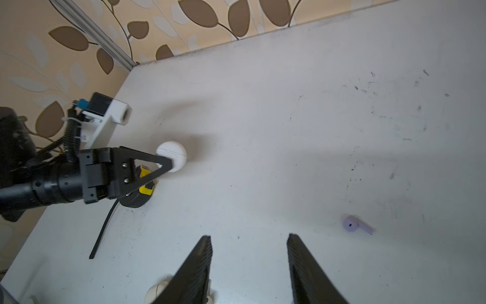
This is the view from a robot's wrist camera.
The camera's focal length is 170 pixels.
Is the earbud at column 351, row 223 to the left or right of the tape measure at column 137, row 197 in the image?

Right.

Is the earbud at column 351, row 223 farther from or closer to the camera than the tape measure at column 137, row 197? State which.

Closer.

